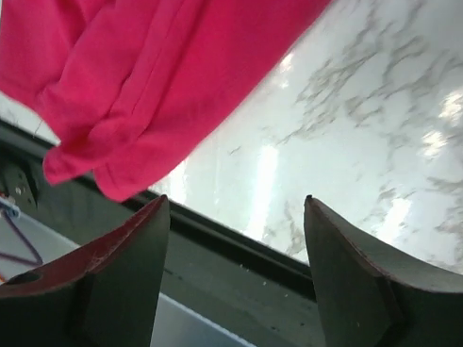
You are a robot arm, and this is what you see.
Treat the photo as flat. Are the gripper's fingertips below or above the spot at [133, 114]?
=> below
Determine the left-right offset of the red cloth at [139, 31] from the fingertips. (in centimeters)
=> left by 5.6 cm
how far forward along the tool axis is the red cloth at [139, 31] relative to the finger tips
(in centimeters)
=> 11.2 cm
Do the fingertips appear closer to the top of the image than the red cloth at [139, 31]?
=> no
